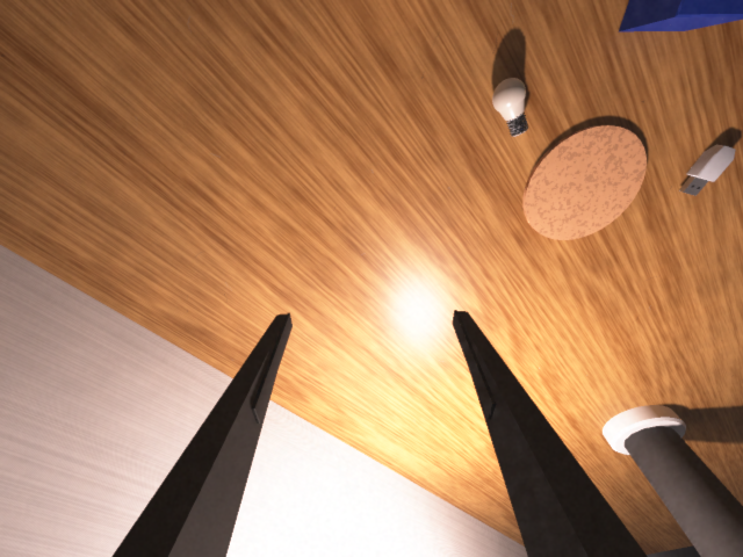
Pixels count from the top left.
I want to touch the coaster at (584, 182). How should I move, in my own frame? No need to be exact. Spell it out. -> right: one hundred sixty-five millimetres, up: sixteen millimetres, forward: one hundred forty-one millimetres
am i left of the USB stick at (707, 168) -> yes
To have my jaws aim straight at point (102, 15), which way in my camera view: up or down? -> up
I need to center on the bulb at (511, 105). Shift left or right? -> right
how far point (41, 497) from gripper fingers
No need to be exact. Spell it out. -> two hundred seventy-seven millimetres
